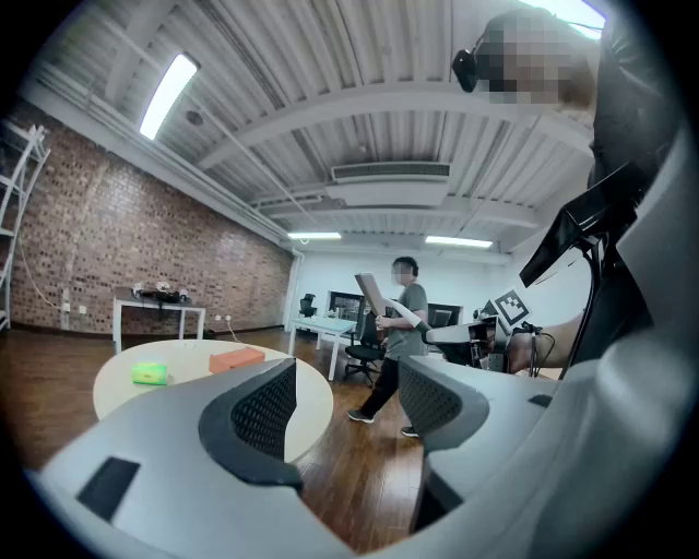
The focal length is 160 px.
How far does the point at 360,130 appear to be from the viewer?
145.3cm

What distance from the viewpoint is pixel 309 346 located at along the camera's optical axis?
345.3 centimetres

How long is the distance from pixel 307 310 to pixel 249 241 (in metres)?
2.113

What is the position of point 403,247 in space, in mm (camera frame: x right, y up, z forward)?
(1273, 721, 3744)

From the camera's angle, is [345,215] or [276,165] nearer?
[276,165]

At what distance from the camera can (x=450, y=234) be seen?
353.2 centimetres

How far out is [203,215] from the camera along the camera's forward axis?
220.1 cm

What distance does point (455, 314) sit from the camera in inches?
154.88

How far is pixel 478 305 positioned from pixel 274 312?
5563mm

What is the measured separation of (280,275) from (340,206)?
2853mm

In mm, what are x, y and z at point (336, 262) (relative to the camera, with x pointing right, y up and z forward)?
(-365, 444, 4752)

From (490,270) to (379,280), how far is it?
3.109 m

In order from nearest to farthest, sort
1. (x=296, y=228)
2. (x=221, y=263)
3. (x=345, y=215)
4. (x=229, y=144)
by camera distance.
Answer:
(x=229, y=144) < (x=221, y=263) < (x=345, y=215) < (x=296, y=228)

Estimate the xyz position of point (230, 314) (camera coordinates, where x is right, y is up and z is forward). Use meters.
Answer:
(-2.498, -0.787, 3.002)

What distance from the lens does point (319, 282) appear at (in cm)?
478.3

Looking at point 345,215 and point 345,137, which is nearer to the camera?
point 345,137

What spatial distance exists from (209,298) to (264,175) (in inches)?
95.34

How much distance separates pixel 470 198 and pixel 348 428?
3.446 m

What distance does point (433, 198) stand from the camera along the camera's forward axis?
1.959m

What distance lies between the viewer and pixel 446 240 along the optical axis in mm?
2644

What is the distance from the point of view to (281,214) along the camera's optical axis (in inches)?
121.73

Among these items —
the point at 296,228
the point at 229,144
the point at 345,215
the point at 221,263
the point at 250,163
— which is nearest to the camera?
the point at 229,144

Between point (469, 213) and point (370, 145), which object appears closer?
point (370, 145)
